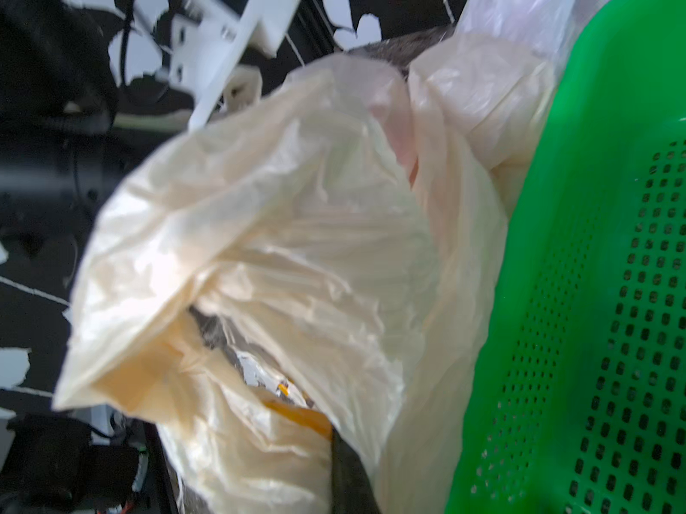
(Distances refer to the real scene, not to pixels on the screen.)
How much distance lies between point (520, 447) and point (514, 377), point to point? 4.4 cm.
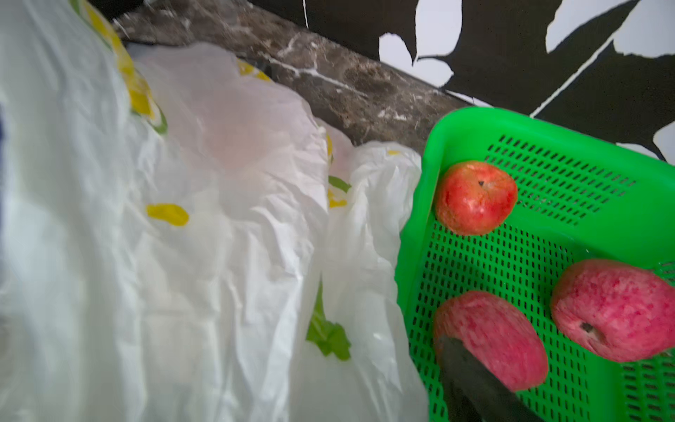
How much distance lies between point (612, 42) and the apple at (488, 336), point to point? 36.9 cm.
